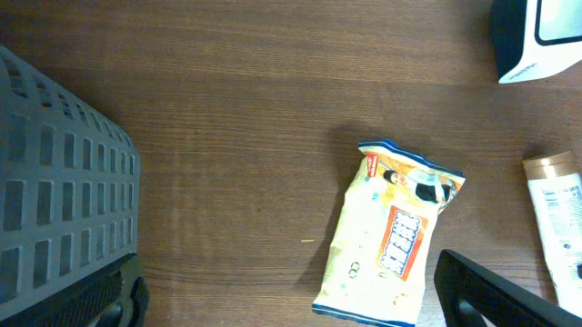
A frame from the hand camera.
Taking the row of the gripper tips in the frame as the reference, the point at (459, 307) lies below it.
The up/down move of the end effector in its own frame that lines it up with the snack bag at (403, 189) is 10.2 cm down.
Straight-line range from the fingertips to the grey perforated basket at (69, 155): 19.1 cm.
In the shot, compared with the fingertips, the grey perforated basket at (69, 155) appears higher.
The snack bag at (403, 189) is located 27.4 cm from the end effector's fingertips.
